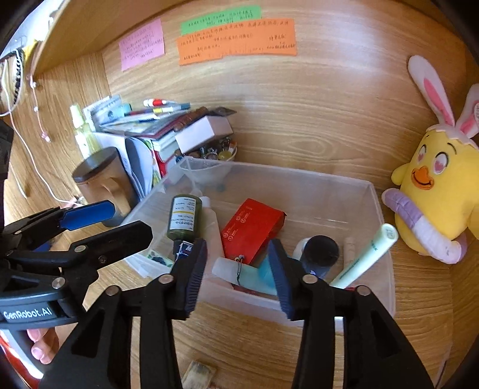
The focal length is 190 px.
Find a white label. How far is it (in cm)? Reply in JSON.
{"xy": [183, 206], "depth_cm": 21.6}
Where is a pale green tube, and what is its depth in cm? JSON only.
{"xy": [386, 235], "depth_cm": 9.1}
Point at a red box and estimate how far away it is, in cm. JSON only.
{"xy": [255, 223], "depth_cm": 22.0}
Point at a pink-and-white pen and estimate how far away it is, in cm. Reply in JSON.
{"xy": [152, 101], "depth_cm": 32.9}
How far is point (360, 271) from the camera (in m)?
0.120
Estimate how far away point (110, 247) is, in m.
0.082
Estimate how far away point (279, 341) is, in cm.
13.7
